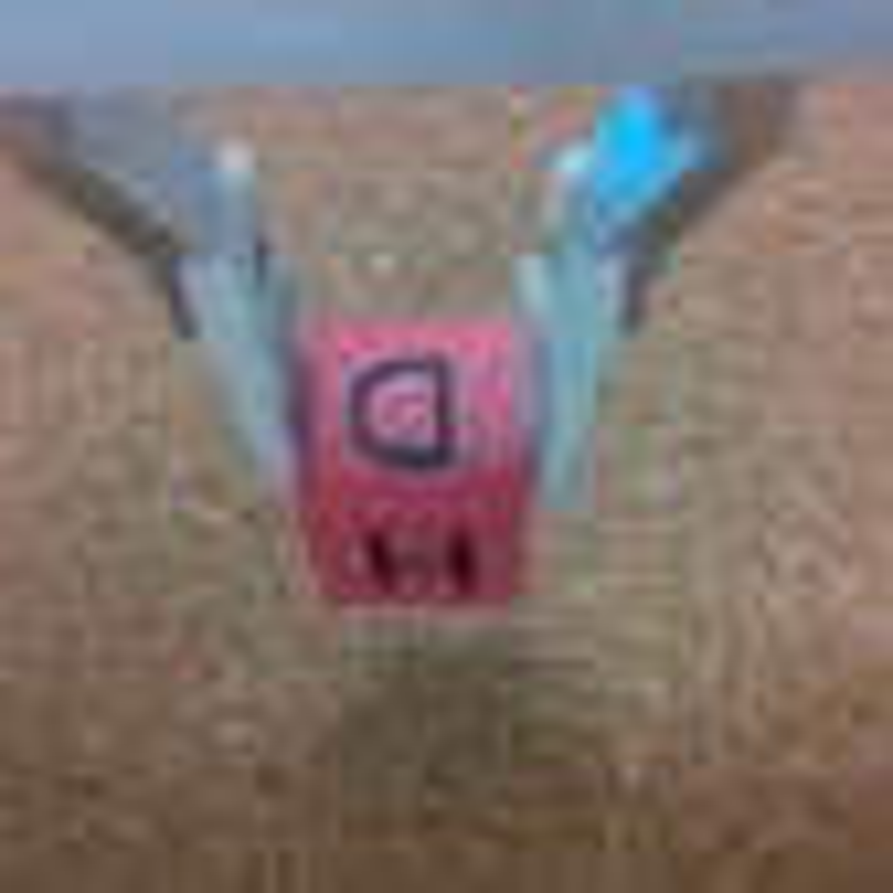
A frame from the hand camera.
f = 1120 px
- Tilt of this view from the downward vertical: 33°
